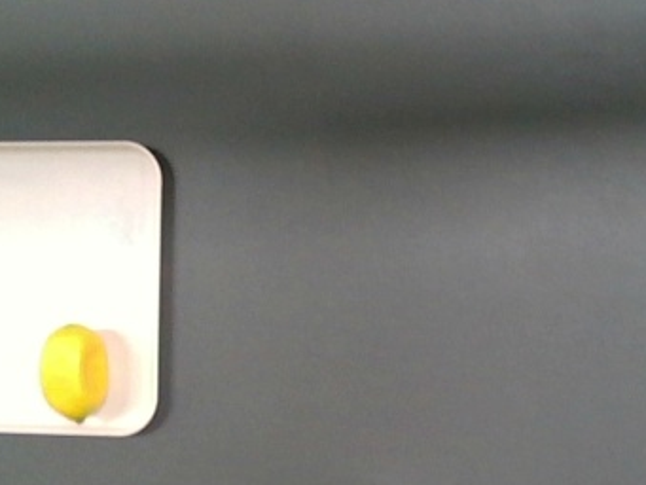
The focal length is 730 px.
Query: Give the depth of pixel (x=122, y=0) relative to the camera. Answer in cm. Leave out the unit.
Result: 71.7
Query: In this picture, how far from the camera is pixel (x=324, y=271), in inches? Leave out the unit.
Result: 26.1
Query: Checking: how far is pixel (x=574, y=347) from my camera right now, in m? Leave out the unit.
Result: 0.623
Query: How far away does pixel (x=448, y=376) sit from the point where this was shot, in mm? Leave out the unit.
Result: 637
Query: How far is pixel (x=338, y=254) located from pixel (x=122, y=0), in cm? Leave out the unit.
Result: 31.8
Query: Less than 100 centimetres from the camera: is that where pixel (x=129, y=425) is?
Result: yes
